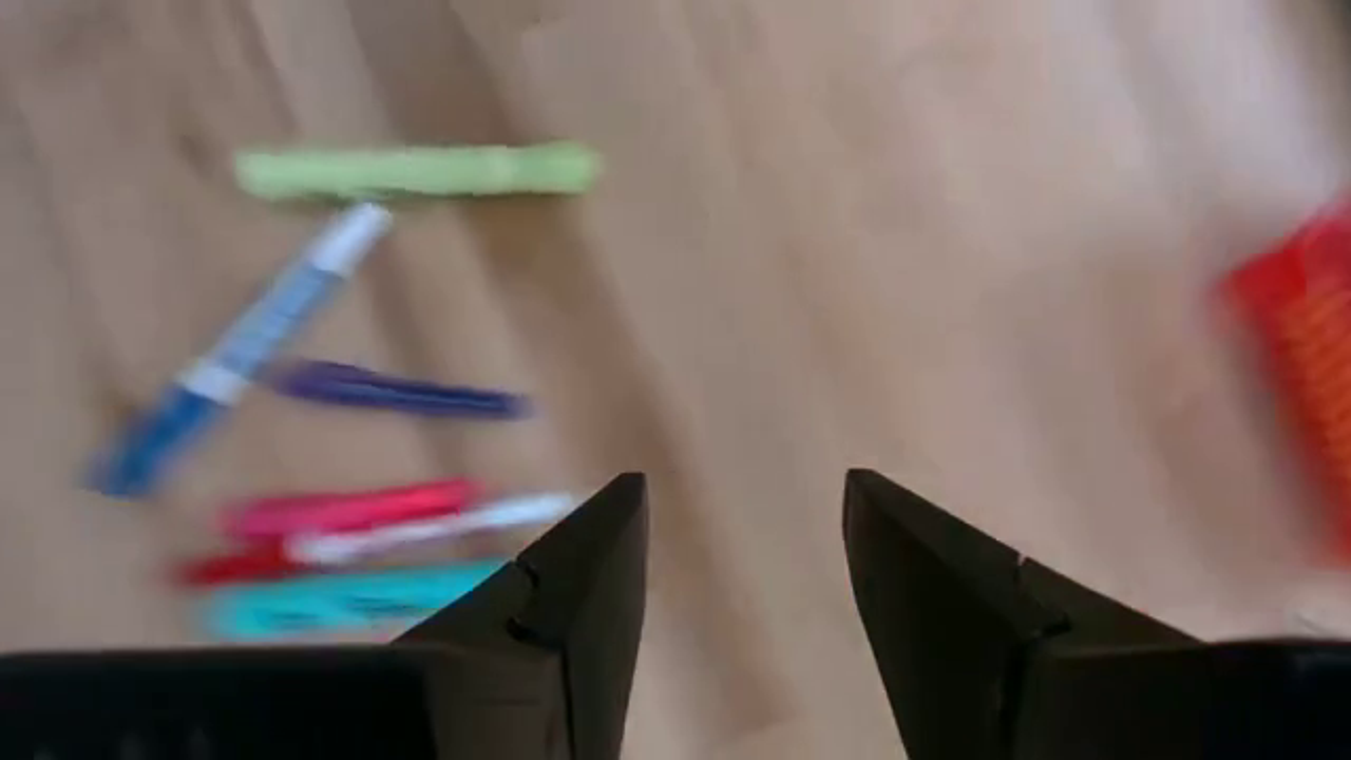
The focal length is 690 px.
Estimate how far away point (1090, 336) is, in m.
0.26
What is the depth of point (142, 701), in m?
0.04
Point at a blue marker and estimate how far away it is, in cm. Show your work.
Position in the image: (199, 397)
Edges: (107, 493), (377, 205)
Span in the image = √((377 − 107)² + (493 − 205)²) = 395 px
Actual span ≈ 13.9 cm
Distance = focal length × actual span ÷ span in the image = 690 × 13.9 ÷ 395 = 24.3 cm
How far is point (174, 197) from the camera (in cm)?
25.0
